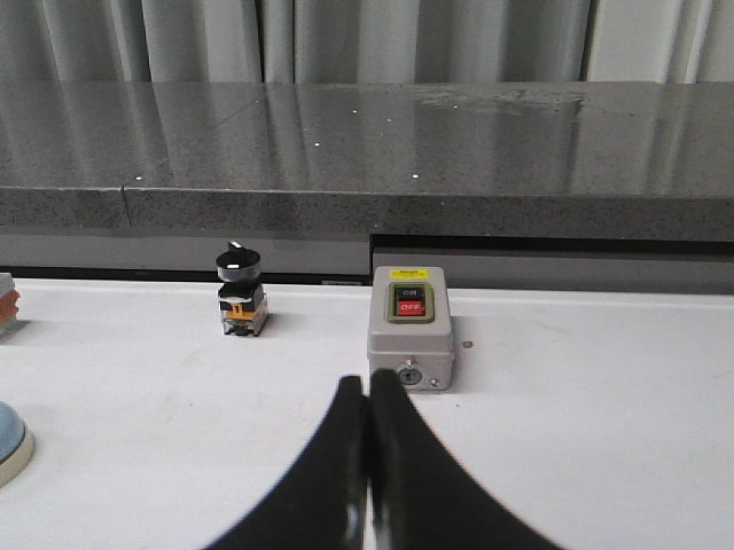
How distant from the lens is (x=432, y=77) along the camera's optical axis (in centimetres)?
108.5

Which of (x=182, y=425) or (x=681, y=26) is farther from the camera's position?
(x=681, y=26)

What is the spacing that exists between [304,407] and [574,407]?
0.182m

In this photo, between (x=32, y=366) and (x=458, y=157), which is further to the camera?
(x=458, y=157)

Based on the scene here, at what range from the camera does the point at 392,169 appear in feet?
1.817

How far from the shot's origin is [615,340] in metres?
0.450

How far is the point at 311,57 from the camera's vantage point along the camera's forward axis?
1050mm

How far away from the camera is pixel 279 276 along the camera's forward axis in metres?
0.555

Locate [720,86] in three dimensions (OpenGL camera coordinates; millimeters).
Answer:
(596, 292, -949)

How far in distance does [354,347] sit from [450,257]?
136 millimetres

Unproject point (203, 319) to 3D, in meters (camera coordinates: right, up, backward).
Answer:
(-0.138, -0.050, -0.490)

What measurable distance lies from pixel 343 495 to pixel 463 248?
1.513 feet

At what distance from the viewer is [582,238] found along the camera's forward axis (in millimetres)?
504

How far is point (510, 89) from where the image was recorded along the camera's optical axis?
95.4cm

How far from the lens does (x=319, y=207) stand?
1.636 ft

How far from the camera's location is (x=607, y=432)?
0.360m

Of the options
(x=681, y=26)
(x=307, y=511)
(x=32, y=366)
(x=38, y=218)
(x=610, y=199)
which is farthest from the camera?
(x=681, y=26)

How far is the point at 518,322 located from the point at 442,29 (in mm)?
755

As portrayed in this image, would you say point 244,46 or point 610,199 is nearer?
point 610,199

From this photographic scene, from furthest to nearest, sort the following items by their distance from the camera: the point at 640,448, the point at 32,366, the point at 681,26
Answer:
the point at 681,26, the point at 32,366, the point at 640,448

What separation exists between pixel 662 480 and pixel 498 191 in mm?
253

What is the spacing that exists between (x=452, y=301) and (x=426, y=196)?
99 millimetres

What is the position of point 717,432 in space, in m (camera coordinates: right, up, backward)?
(0.223, -0.108, -0.359)
